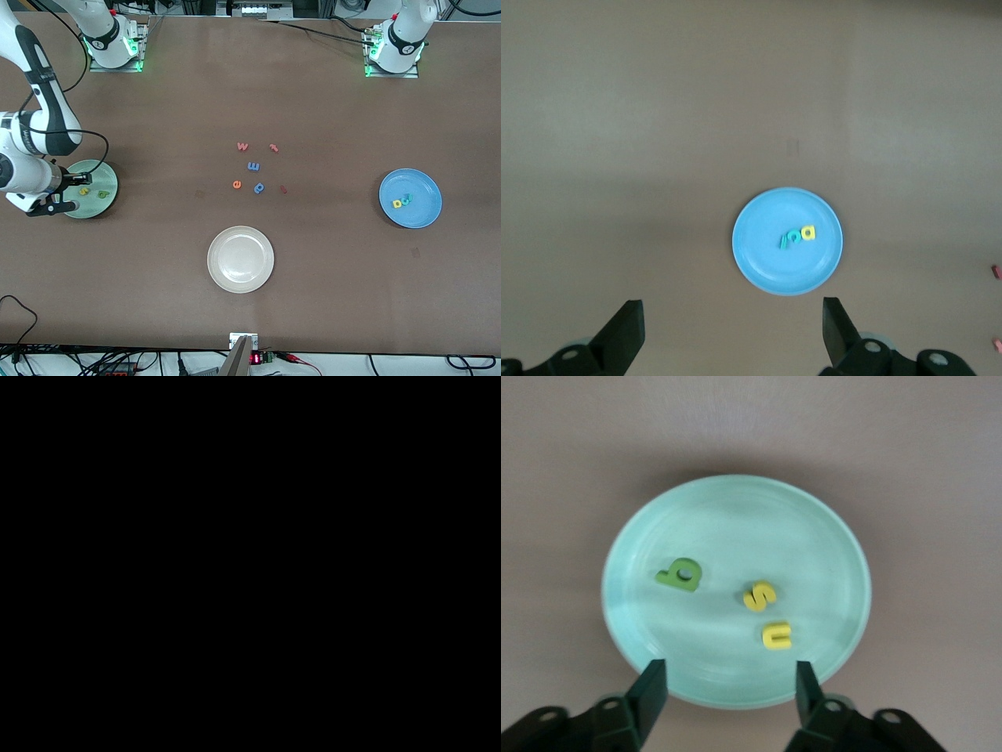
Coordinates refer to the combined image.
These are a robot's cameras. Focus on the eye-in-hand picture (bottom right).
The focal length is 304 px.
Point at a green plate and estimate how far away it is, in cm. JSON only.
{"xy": [736, 524], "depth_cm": 22.5}
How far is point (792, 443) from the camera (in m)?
0.209
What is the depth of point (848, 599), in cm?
23.8
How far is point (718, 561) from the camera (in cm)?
23.7
